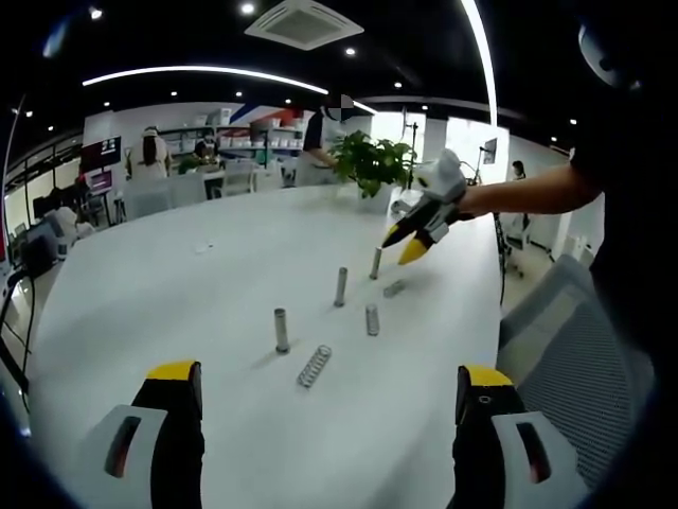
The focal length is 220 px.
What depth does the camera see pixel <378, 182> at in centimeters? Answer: 81.3
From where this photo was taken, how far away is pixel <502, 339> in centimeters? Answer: 28.9
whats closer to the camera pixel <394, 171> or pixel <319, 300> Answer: pixel <319, 300>
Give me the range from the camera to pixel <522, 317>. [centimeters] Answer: 26.2
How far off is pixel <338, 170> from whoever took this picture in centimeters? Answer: 86.8
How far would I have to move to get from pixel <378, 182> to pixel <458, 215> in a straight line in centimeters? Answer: 53.9
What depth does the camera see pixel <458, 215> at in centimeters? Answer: 32.6
